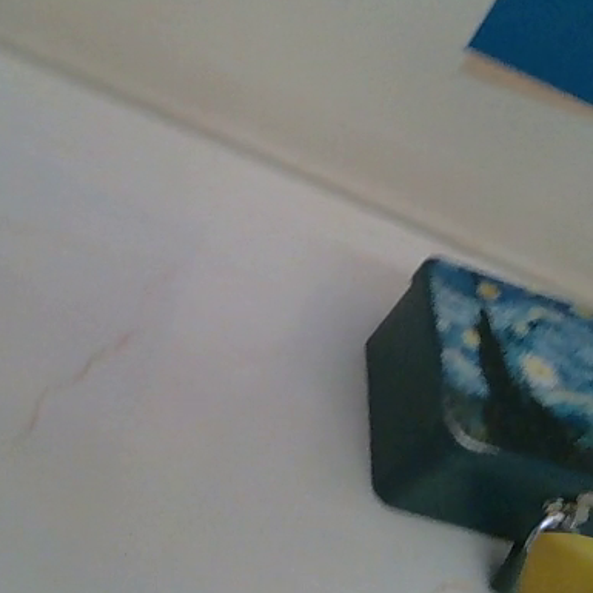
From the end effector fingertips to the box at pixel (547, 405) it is 26.4 centimeters.
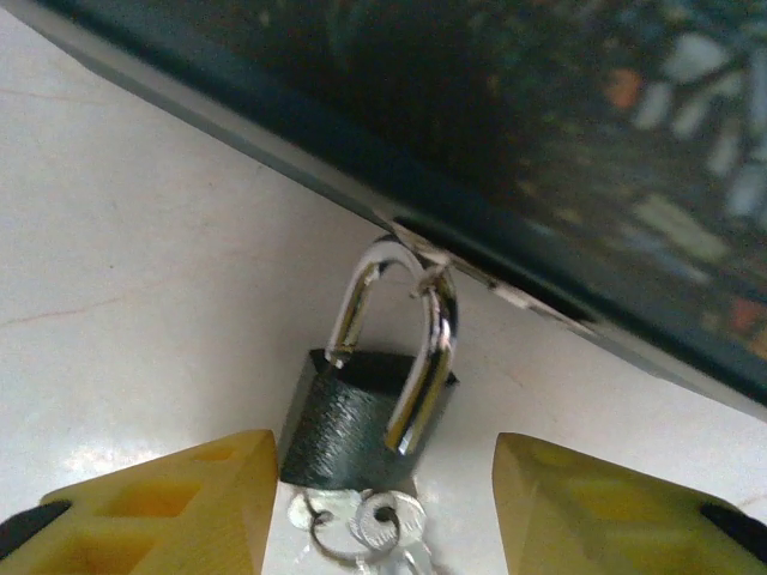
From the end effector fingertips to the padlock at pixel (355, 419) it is 1.1 centimeters.
